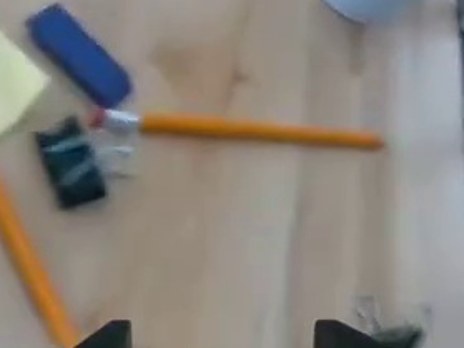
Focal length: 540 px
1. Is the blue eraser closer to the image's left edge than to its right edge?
Yes
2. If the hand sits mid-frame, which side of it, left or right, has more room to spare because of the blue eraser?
Right
